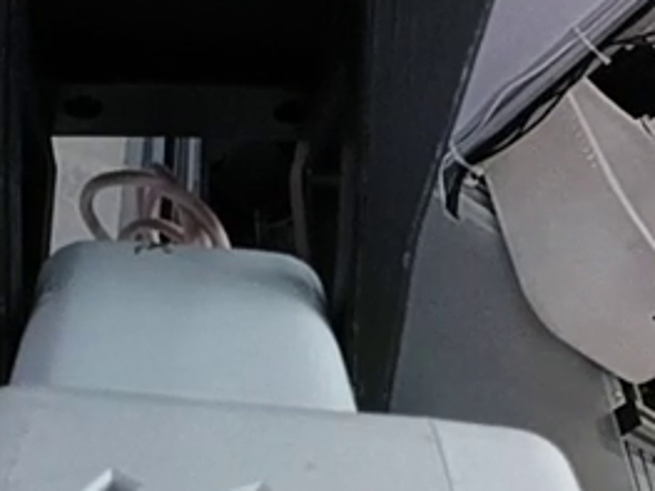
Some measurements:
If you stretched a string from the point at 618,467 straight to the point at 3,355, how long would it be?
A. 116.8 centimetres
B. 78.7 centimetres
B
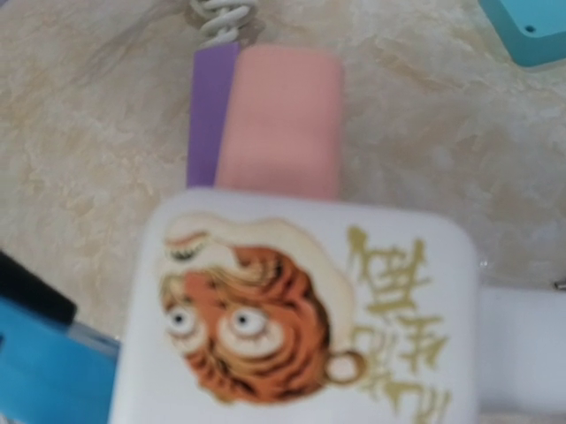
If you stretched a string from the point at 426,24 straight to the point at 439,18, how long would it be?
1.1 centimetres
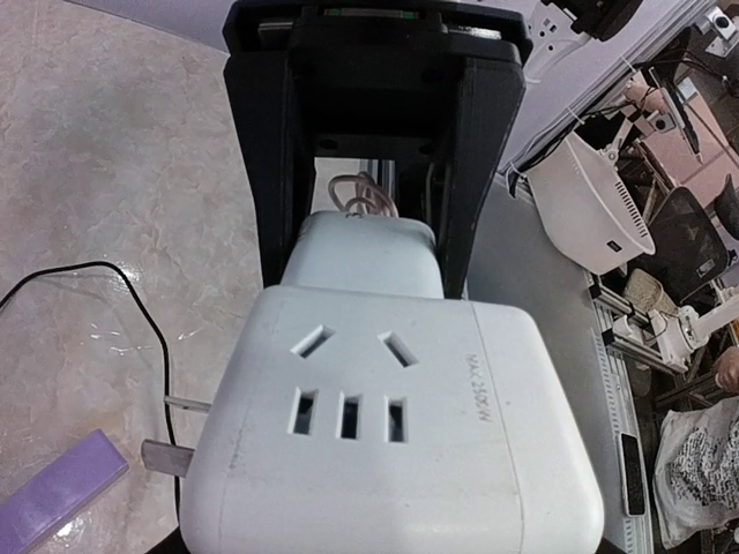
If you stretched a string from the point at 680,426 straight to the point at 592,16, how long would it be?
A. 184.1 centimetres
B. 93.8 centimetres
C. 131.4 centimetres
B
